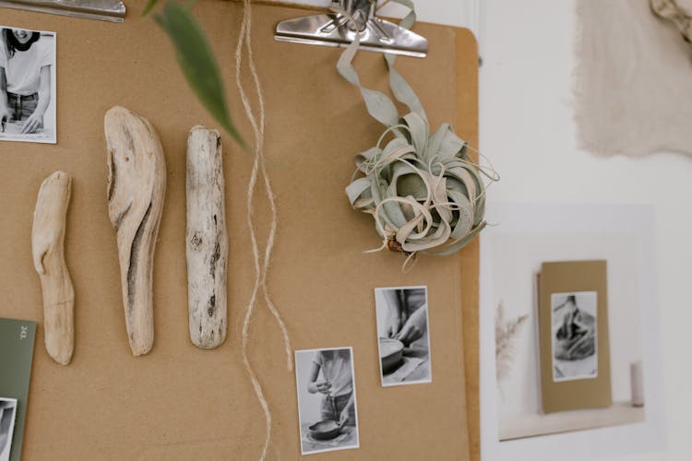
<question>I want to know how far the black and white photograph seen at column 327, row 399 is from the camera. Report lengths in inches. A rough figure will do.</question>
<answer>29 in</answer>
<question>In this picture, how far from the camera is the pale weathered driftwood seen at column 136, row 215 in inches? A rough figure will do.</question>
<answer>26 in</answer>
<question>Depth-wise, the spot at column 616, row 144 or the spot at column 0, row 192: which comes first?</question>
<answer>the spot at column 0, row 192</answer>
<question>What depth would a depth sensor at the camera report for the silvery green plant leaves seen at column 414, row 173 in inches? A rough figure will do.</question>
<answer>27 in</answer>
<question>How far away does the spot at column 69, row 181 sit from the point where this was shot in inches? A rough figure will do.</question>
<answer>26 in</answer>
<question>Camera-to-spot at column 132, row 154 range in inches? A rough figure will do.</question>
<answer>26 in</answer>
